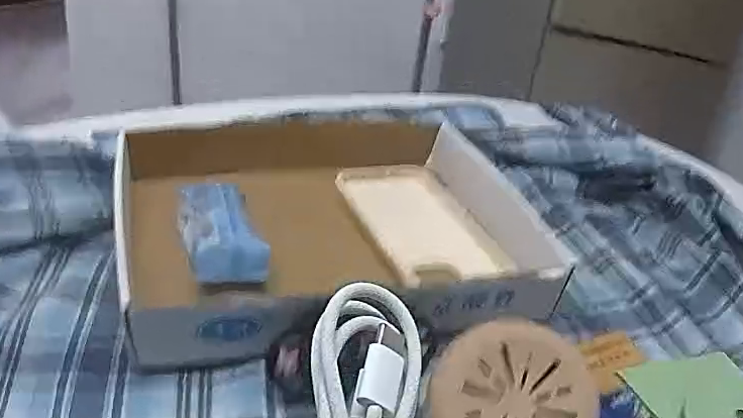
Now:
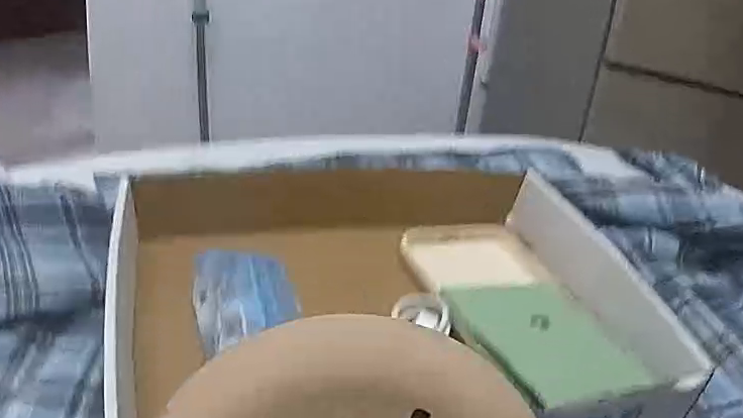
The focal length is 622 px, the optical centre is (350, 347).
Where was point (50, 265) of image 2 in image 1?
[65, 199]
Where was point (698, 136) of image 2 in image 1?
[642, 95]
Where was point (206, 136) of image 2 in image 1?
[178, 98]
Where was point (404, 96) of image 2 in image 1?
[365, 58]
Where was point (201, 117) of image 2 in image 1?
[173, 80]
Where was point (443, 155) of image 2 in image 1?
[382, 111]
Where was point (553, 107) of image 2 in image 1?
[504, 68]
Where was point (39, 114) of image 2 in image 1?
[15, 81]
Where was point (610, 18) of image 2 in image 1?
out of view
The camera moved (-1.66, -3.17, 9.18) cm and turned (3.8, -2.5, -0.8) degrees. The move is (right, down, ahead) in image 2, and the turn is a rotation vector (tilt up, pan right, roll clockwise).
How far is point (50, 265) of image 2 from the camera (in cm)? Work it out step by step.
In image 1: (65, 199)
Lens distortion: too large to triangulate
Estimated depth ~ 27.5 cm
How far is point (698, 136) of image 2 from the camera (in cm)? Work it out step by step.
In image 1: (642, 95)
Lens distortion: too large to triangulate
Estimated depth ~ 106.4 cm
